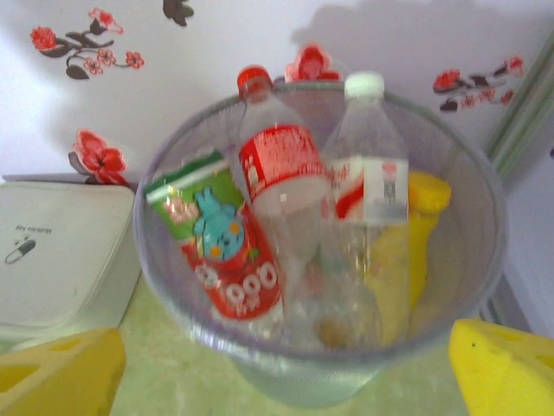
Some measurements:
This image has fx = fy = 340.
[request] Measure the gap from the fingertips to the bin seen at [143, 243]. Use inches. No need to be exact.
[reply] About 6 in from the bin seen at [143, 243].
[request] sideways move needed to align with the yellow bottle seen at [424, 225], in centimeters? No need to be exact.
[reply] My estimate is 12 cm to the right.
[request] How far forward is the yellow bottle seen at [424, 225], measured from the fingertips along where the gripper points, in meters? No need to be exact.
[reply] Approximately 0.18 m.
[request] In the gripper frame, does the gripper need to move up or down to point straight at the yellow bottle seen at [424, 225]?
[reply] It's down.
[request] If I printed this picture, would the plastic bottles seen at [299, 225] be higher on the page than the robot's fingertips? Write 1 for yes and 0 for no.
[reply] 1.
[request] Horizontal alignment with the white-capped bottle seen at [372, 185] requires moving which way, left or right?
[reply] From what I can see, right.
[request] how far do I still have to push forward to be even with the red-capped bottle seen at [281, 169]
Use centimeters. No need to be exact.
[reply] Roughly 16 cm ahead of the tips.
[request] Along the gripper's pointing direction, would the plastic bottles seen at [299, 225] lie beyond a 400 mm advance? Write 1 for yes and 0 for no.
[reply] 0
